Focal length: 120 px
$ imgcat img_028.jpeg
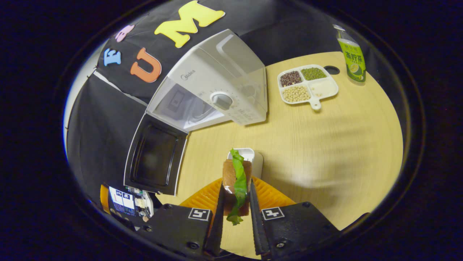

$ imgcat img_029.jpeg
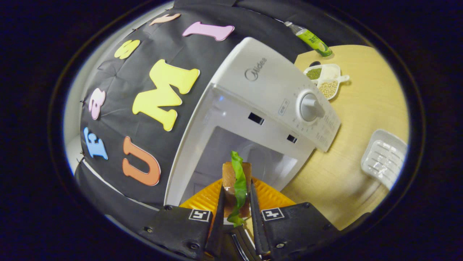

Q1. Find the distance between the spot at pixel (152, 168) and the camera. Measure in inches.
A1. It's about 21.8 inches away.

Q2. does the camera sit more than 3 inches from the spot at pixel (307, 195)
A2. yes

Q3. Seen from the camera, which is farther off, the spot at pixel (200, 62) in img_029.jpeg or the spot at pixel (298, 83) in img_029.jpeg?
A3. The spot at pixel (200, 62) in img_029.jpeg lies farther out.

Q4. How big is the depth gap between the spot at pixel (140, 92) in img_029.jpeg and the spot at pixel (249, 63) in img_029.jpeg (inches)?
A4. Approximately 14.0 inches.

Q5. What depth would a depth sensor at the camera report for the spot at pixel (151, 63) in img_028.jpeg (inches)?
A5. 20.2 inches.

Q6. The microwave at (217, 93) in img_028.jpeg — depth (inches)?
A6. Somewhere near 8.0 inches.

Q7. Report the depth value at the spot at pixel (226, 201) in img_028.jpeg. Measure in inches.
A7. The spot at pixel (226, 201) in img_028.jpeg sits about 4.1 inches away.

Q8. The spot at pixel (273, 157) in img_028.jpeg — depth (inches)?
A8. Depth: 9.3 inches.

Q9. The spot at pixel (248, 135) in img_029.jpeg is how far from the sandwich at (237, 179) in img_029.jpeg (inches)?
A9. Straight line: 2.6 inches.

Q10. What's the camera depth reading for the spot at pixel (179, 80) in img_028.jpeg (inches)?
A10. 7.3 inches from the camera.

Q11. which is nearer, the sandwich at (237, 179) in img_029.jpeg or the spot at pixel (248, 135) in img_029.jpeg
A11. The sandwich at (237, 179) in img_029.jpeg is the nearer one.

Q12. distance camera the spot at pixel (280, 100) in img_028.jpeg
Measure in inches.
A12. Roughly 11.4 inches.

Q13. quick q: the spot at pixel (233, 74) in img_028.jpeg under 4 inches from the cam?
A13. no

